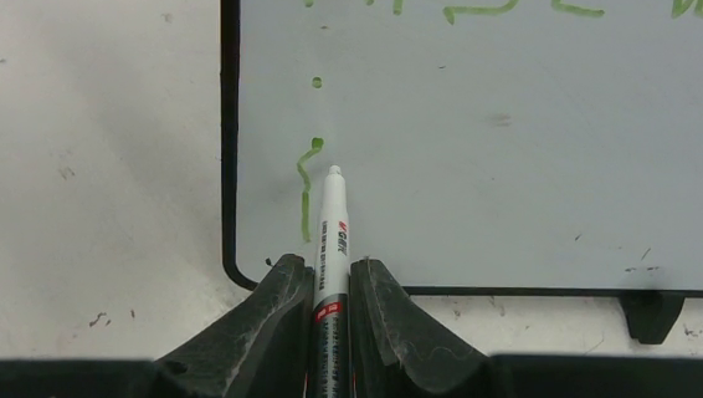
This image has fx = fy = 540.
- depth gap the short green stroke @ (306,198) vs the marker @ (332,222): 0.06 m
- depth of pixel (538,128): 0.21 m
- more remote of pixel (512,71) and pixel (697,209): Pixel (697,209)
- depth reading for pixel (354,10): 0.17 m
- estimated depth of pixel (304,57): 0.18 m
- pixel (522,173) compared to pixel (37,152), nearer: Pixel (522,173)
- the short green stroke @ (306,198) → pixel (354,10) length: 0.08 m
